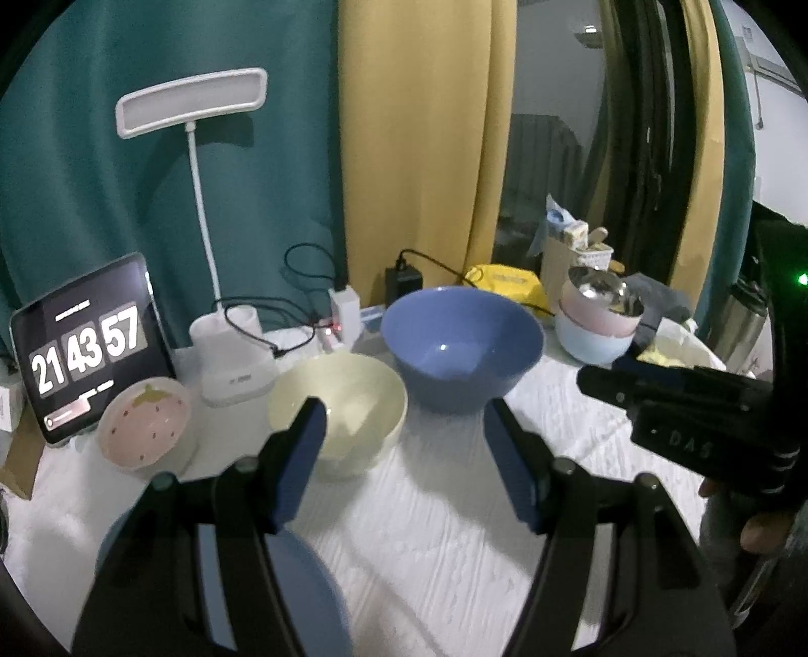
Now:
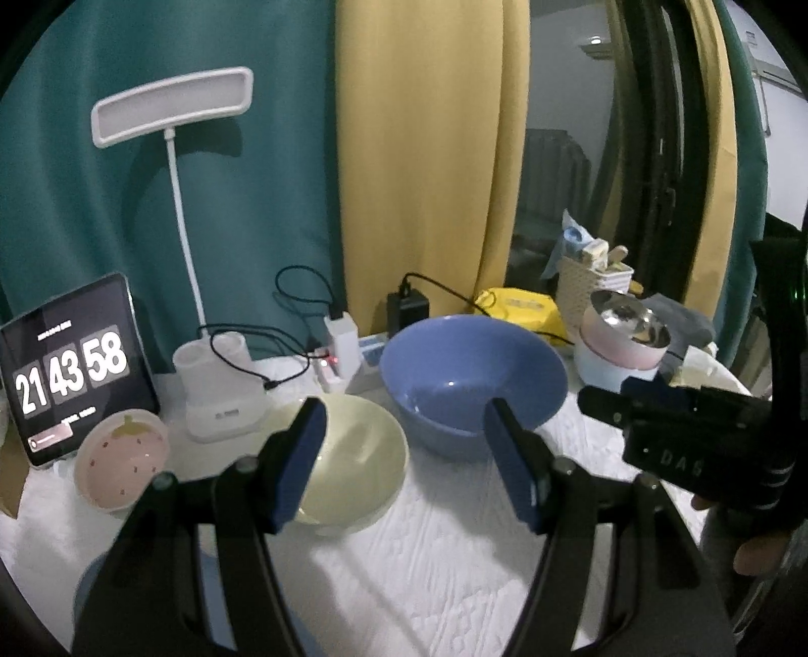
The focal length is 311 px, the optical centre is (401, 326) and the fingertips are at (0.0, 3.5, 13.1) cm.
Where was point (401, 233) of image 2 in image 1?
[398, 215]
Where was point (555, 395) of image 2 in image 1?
[534, 356]
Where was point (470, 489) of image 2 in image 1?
[462, 437]
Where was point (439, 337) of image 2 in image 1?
[431, 307]
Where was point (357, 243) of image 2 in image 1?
[358, 223]
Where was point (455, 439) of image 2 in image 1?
[448, 395]
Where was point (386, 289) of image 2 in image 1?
[384, 264]
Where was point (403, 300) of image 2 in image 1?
[399, 273]
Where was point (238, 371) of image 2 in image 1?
[250, 340]
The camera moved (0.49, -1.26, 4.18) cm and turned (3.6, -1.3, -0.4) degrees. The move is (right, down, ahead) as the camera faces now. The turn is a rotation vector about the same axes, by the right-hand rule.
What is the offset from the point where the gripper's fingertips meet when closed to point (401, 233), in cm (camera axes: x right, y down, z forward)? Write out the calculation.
Same point in image 1: (398, 215)
Lens distortion: small
Corrected for the turn = (398, 215) rotated by (-3.6, 1.3, 0.4) degrees = (406, 237)
Disparity in x = 406 - 401 = 5 px, too small to triangulate
Estimated depth: about 34.5 cm
Right of the camera: about 0.0 cm
Down from the camera: about -10.6 cm
From the fingertips = (right, down, depth) - fingertips = (0.0, -10.6, 34.5) - (0.0, 3.5, 13.1) = (0.0, -14.1, 21.4) cm
Between the fingers? no
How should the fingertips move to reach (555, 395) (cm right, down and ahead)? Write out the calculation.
Same point in image 1: (534, 356)
Lens distortion: too large to triangulate
Estimated depth: about 23.5 cm
Right of the camera: about 13.0 cm
Down from the camera: about 5.8 cm
From the fingertips = (right, down, depth) - fingertips = (13.0, 5.8, 23.5) - (0.0, 3.5, 13.1) = (13.0, 2.3, 10.4) cm
Between the fingers? no
